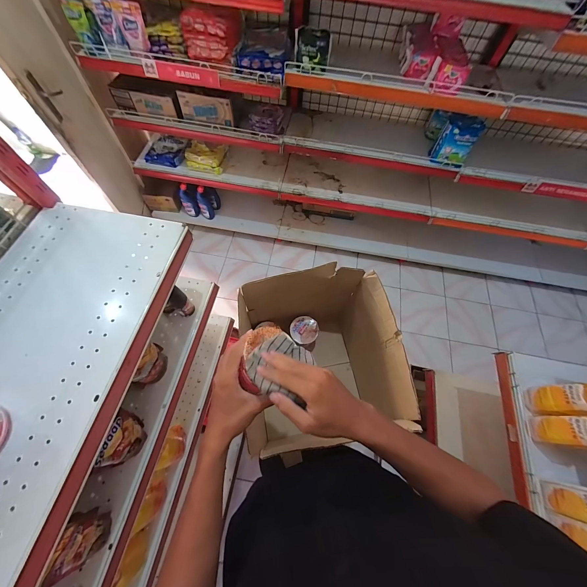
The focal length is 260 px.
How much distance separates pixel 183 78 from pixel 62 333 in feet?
3.736

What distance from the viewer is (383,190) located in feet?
4.905

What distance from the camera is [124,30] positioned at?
0.993 metres

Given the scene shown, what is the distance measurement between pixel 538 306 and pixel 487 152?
1018 mm

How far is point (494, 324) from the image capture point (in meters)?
1.610

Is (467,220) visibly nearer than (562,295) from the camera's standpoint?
Yes

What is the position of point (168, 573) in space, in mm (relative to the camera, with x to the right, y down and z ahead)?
(-150, 336, 311)

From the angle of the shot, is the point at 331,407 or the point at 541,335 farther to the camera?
the point at 541,335

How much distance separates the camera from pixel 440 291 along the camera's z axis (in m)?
1.675

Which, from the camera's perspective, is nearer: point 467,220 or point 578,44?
point 578,44

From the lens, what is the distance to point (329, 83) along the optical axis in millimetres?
1010

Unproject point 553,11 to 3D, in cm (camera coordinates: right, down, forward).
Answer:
(79.0, -85.5, 78.5)

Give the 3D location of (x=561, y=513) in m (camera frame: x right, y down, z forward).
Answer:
(0.573, 0.471, 0.554)

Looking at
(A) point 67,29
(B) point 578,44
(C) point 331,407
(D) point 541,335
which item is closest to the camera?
(C) point 331,407

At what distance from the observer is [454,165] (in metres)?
1.196

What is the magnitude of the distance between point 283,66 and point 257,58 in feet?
0.352

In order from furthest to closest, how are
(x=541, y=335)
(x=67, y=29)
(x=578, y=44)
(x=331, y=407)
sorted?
(x=541, y=335) → (x=67, y=29) → (x=578, y=44) → (x=331, y=407)

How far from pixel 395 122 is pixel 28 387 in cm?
175.2

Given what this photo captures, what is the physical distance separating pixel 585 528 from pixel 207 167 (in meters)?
1.826

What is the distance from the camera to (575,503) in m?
0.535

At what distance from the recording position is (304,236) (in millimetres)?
1692

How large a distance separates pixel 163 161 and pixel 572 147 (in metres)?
2.169

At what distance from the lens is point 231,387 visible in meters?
0.391
